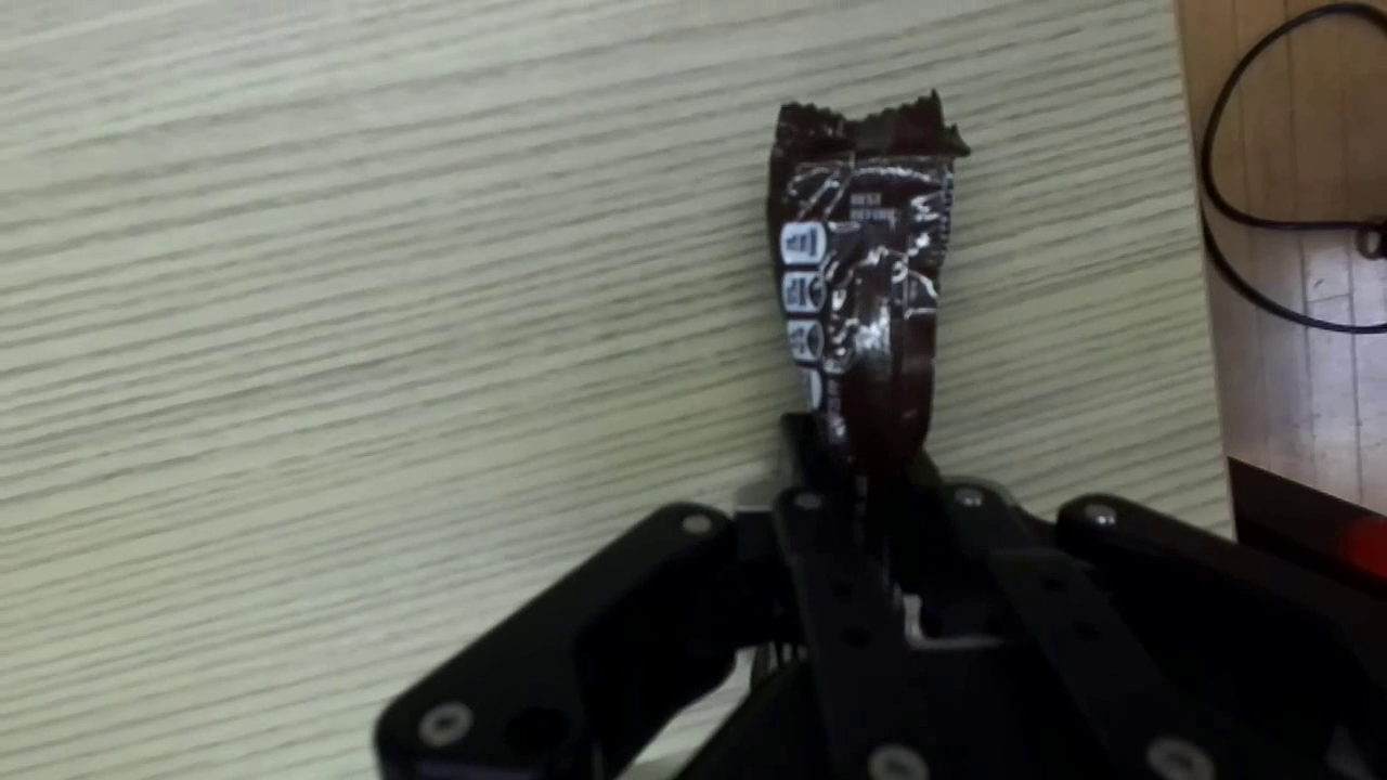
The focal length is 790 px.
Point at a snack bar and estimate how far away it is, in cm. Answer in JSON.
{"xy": [867, 286], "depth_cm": 14.1}
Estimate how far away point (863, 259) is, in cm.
14.0
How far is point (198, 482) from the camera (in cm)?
16.8
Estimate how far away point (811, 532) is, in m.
0.118
